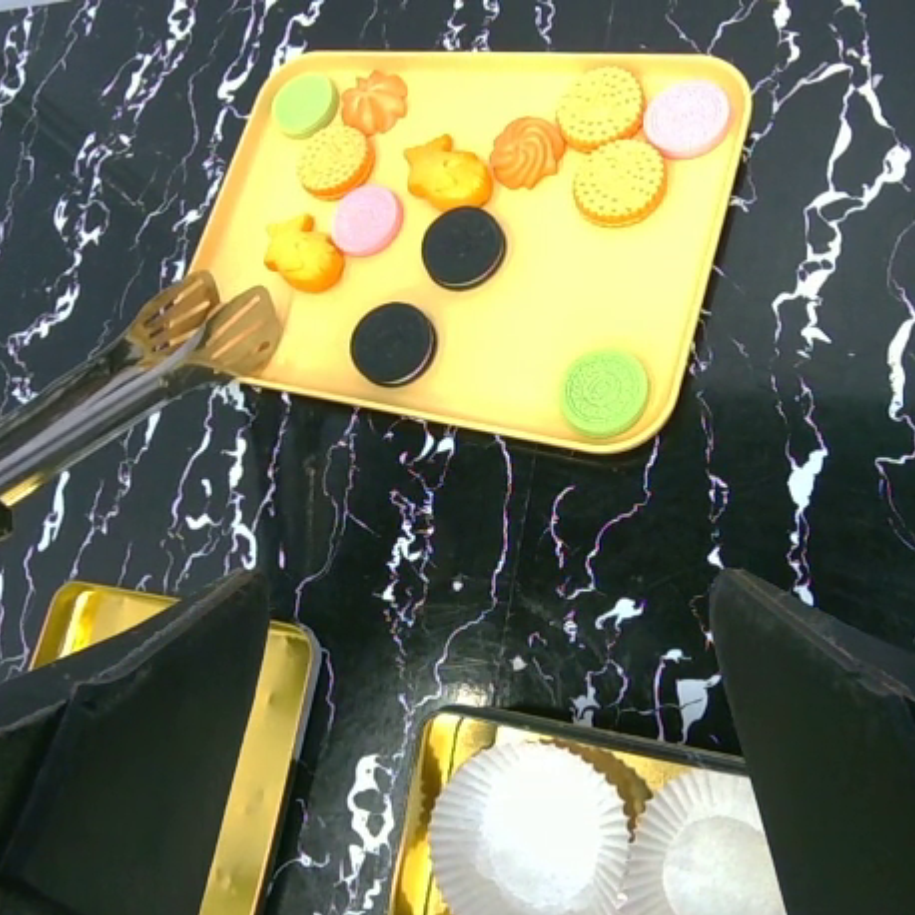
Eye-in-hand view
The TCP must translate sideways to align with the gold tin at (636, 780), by 5.9 cm to the right.
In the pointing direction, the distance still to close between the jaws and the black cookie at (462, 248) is 29.1 cm.
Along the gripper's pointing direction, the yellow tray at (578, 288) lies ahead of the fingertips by 25.8 cm.
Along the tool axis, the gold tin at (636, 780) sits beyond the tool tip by 3.2 cm.
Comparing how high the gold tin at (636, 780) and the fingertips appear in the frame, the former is lower.
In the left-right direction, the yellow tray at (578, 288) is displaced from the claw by 4.6 cm to the right.
